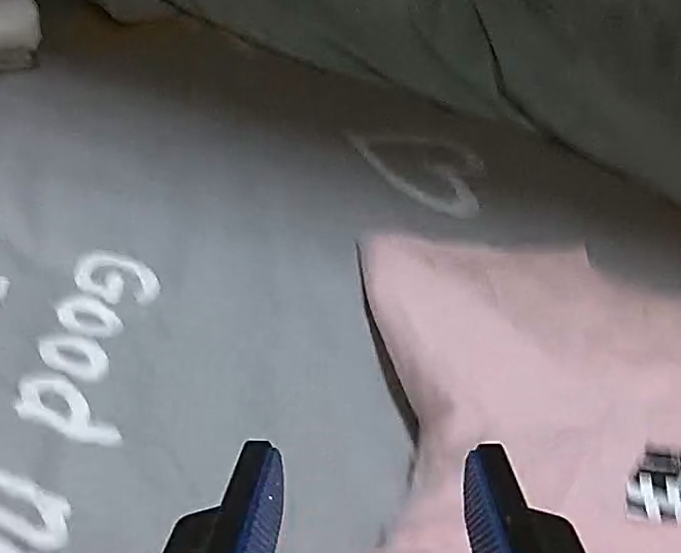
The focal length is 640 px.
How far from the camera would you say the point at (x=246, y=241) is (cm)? 31.0
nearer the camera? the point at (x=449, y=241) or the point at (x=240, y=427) point at (x=240, y=427)
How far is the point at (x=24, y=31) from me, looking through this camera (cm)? 37.2
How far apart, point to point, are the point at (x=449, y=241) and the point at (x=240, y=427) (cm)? 20.8
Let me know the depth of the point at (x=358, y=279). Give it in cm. 31.5
